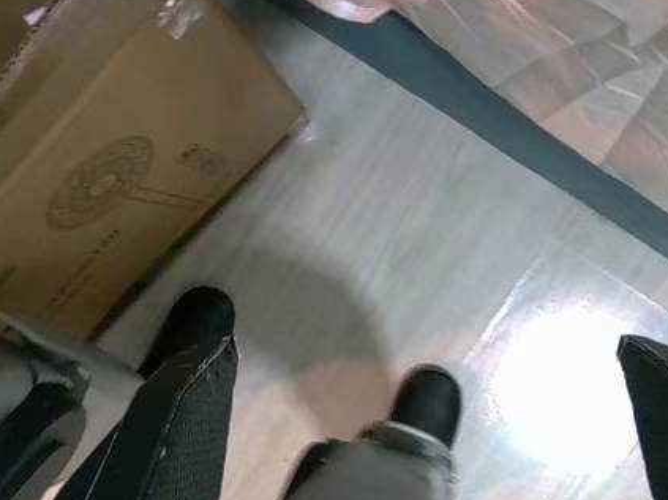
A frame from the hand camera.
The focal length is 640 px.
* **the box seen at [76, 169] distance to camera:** 0.39 meters
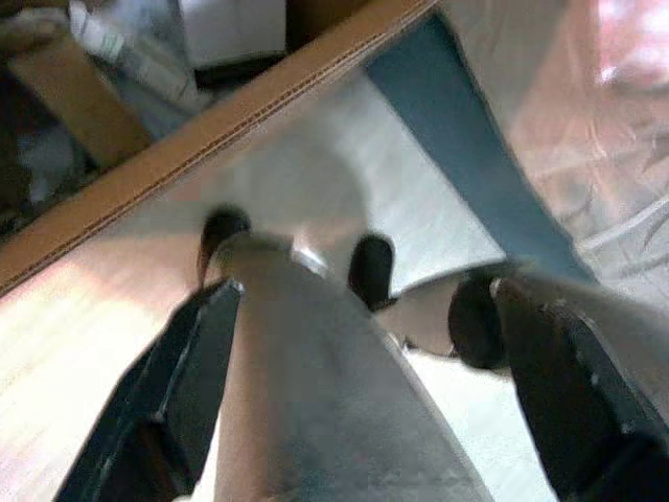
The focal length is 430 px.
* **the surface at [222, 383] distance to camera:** 0.09 meters
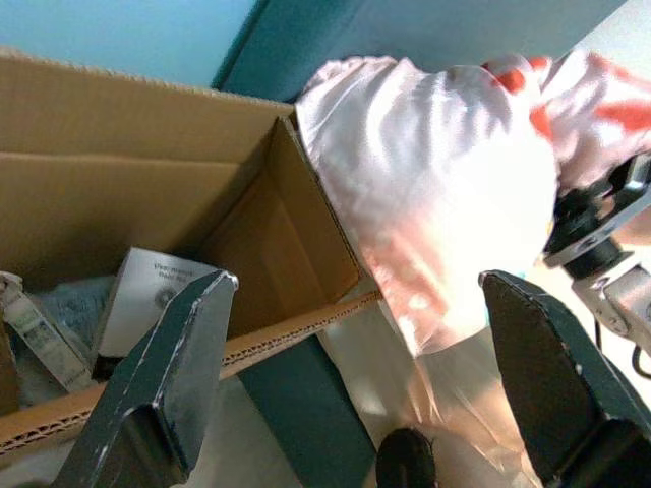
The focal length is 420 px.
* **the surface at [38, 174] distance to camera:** 0.31 meters
